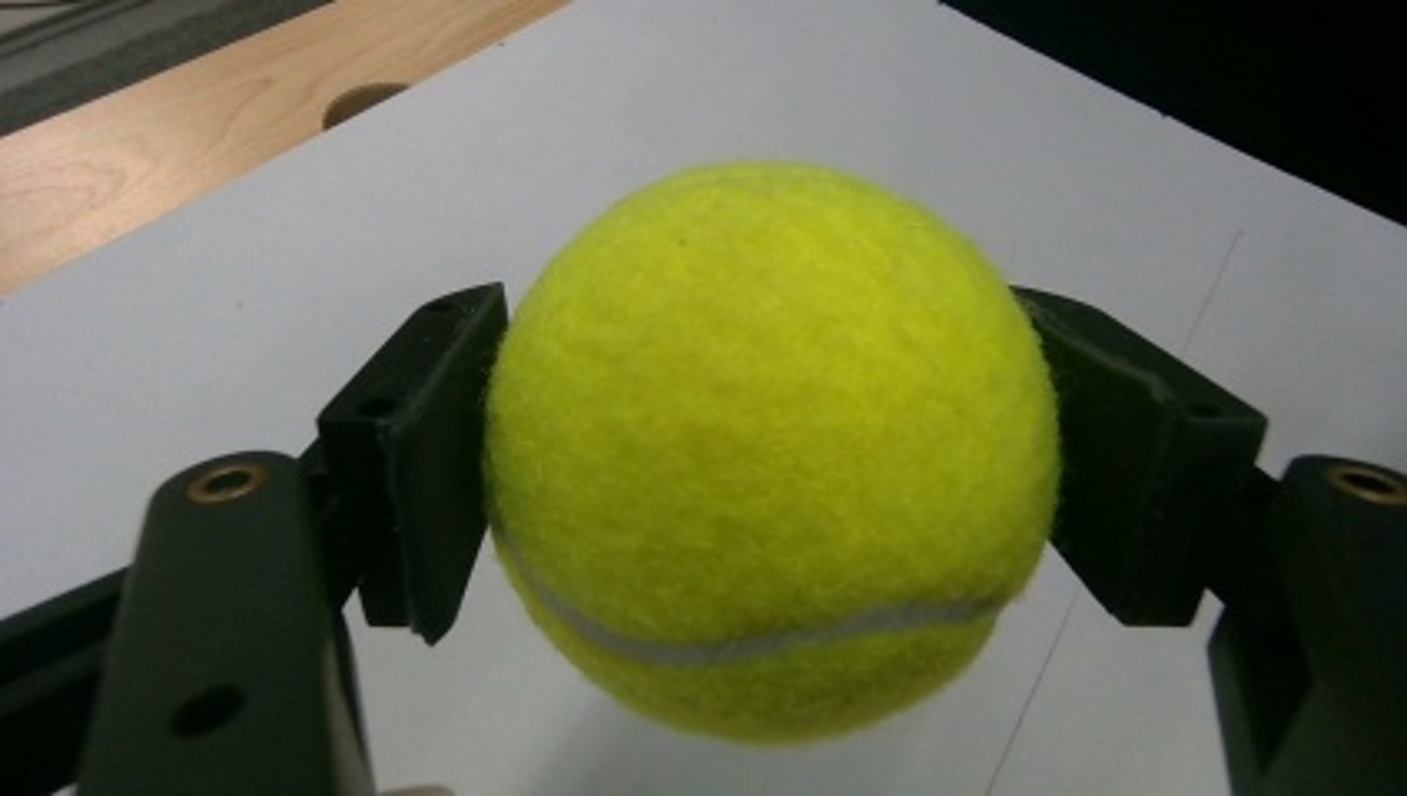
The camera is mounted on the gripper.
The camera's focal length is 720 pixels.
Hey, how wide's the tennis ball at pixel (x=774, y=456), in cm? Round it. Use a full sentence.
Edge to edge, the tennis ball at pixel (x=774, y=456) spans 7 cm.
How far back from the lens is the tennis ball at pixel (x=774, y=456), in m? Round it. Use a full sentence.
In this image, the depth of the tennis ball at pixel (x=774, y=456) is roughly 0.07 m.
